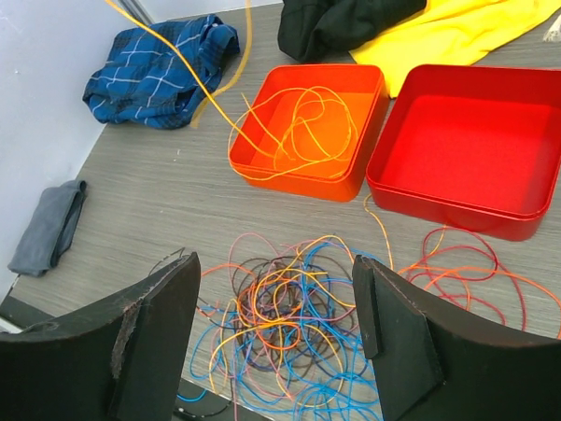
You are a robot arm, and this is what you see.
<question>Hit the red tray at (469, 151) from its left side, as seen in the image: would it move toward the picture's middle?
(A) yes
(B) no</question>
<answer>B</answer>
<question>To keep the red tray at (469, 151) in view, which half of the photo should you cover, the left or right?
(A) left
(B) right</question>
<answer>A</answer>
